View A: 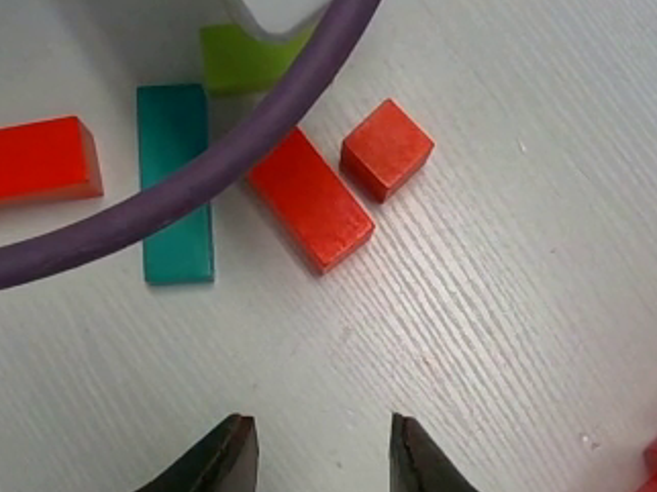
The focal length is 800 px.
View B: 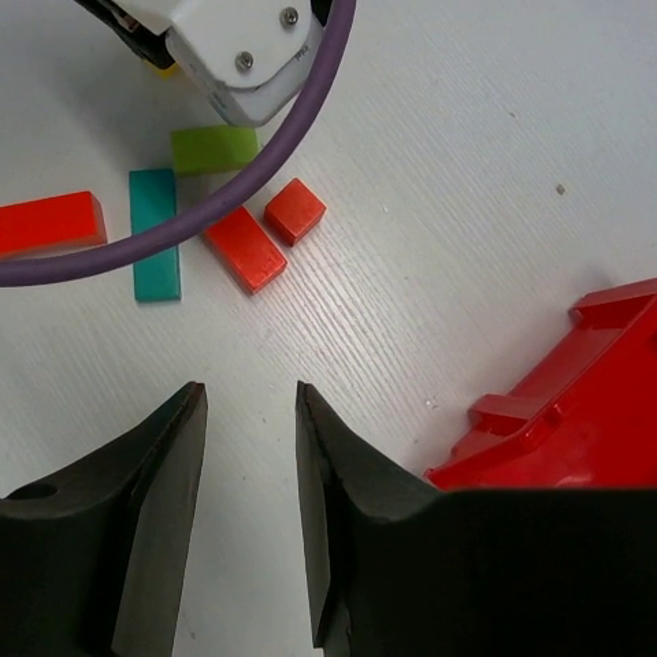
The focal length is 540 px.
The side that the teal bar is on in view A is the left.
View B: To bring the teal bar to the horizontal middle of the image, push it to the right.
